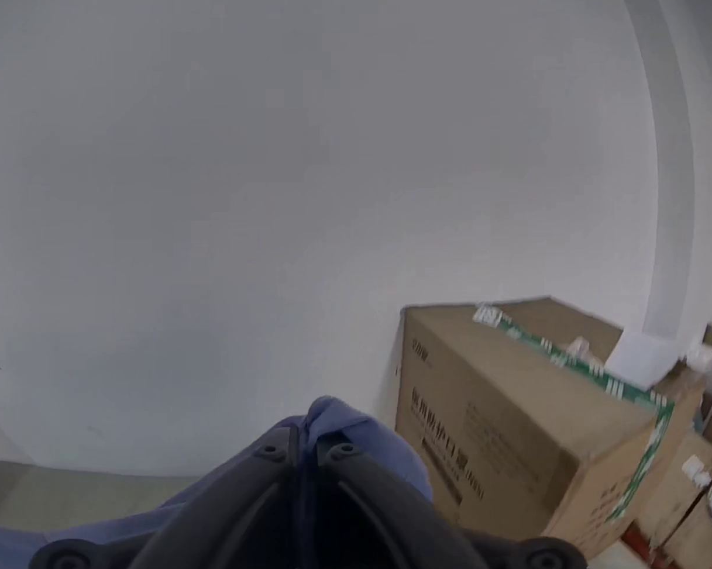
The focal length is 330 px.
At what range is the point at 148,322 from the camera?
2.315ft

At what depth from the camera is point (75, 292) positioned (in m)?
0.631

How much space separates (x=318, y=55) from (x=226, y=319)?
686mm

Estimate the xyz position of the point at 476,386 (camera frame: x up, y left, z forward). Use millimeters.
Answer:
(-182, -224, 567)

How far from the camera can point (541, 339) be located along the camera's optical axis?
2.300 feet

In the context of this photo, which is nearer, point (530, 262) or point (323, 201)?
point (323, 201)

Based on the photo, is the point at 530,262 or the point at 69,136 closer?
the point at 69,136

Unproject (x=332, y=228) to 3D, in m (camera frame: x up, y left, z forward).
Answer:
(0.133, 0.054, 0.787)

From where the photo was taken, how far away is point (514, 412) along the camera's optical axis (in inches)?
18.08

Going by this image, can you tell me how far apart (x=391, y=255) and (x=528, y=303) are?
487 mm

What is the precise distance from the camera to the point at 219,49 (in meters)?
0.609

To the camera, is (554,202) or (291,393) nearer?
(291,393)

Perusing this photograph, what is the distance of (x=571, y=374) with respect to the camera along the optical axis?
20.96 inches

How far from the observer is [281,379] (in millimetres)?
840

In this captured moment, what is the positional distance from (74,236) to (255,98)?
1.828 feet

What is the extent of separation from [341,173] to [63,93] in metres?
0.752

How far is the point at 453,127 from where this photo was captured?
807 mm

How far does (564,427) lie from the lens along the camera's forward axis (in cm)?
38.9

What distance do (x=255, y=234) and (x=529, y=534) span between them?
79.9 cm

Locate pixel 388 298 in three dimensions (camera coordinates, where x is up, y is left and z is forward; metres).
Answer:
(-0.036, -0.087, 0.871)

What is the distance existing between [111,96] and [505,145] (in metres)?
1.048
